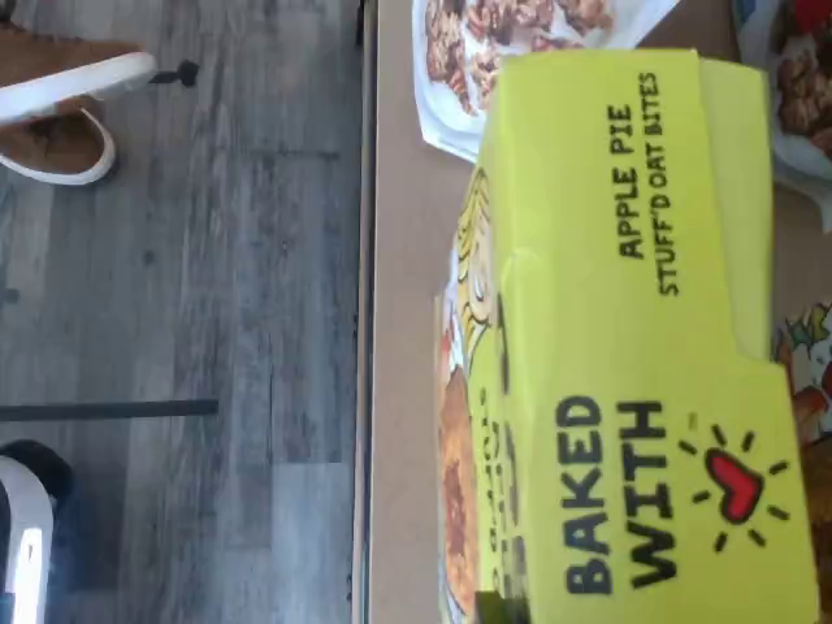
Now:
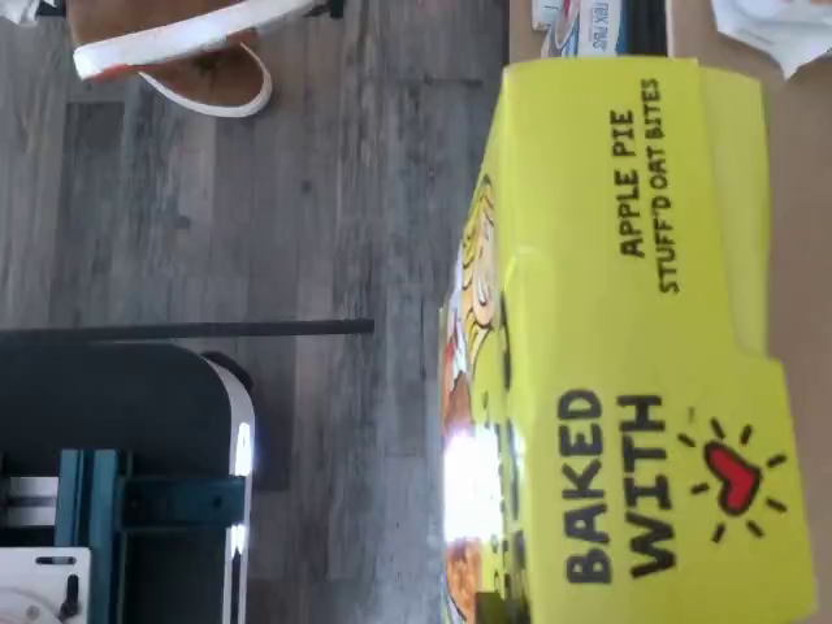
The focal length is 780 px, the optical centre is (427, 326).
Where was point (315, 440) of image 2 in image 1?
[147, 533]
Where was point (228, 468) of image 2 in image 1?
[4, 583]
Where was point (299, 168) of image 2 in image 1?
[142, 238]
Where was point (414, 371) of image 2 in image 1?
[260, 454]
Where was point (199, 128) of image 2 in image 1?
[35, 196]
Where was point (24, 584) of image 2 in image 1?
out of view
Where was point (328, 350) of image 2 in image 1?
[166, 433]
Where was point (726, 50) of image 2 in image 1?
[435, 157]
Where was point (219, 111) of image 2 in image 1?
[55, 178]
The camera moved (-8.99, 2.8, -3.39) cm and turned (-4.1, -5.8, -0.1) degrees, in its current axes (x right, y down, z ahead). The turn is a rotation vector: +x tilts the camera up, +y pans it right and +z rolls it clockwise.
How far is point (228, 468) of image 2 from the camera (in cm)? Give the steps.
In image 1: (4, 583)
Lens distortion: small
Corrected for the turn = (4, 583) rotated by (4.1, 5.8, 0.1) degrees = (108, 511)
Shift in x = 108 - 228 = -120 px
Pixels from centre = 108 - 427 = -319 px
Depth = (focal length × move right - pixels from centre × move ahead) / shift = (780 × (-8.99) - (-319) × (-3.39)) / (-120) = (-7012.2 - 1081.41) / (-120) = -8093.61 / (-120) = 67.4 cm
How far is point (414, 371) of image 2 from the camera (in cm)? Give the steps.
In image 1: (260, 454)
Lens distortion: small
Corrected for the turn = (260, 454) rotated by (4.1, 5.8, 0.1) degrees = (342, 395)
Shift in x = 342 - 414 = -72 px
Pixels from centre = 342 - 427 = -85 px
Depth = (focal length × move right - pixels from centre × move ahead) / shift = (780 × (-8.99) - (-85) × (-3.39)) / (-72) = (-7012.2 - 288.15) / (-72) = -7300.35 / (-72) = 101.4 cm
